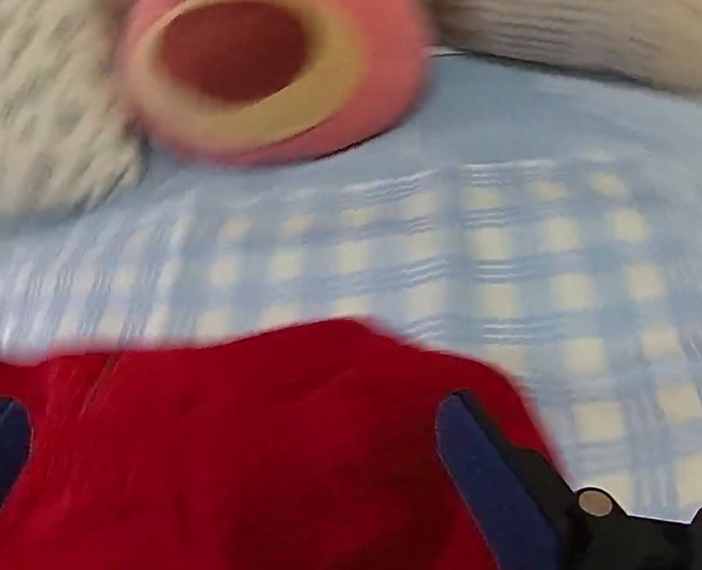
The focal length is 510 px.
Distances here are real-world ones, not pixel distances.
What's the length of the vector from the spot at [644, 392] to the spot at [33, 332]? That's roughly 53.9 cm.
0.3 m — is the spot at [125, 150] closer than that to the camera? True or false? false
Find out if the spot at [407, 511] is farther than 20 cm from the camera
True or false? true
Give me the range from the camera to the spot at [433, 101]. It's about 49.8 cm away.
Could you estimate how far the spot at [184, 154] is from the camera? Estimated at 52.9 cm.
